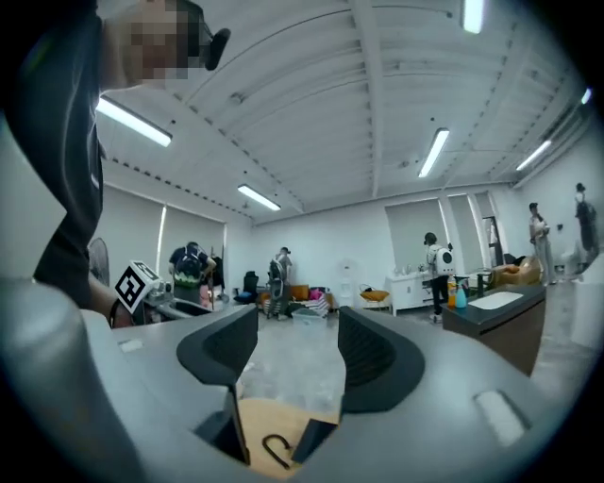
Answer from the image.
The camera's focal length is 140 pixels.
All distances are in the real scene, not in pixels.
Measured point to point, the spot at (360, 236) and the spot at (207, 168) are 139.3 inches apart.
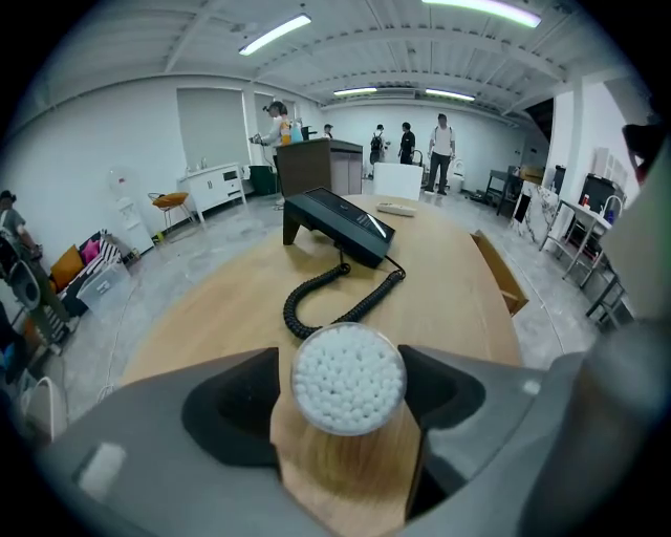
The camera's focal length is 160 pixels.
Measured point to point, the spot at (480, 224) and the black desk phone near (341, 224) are 96.0 inches apart.
